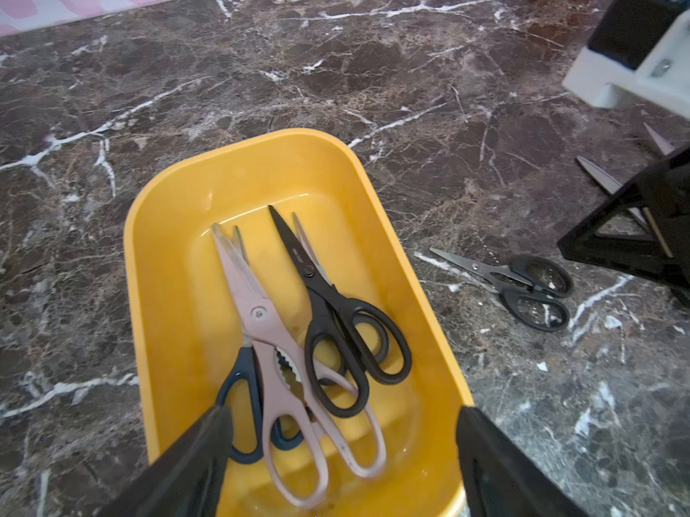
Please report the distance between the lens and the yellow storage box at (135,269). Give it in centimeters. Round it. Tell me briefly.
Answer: The yellow storage box at (135,269) lies at roughly 17 cm from the camera.
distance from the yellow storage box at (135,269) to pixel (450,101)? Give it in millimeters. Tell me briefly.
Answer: Straight-line distance, the yellow storage box at (135,269) to pixel (450,101): 330 mm.
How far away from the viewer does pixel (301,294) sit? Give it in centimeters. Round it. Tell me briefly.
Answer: Relative to the camera, pixel (301,294) sits at a depth of 24 cm.
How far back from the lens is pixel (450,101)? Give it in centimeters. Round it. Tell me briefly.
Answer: From the viewpoint of this photo, pixel (450,101) is 32 cm away.
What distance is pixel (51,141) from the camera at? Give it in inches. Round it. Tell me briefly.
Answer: The z-distance from the camera to pixel (51,141) is 11 in.
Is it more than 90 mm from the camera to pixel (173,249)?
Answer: Yep
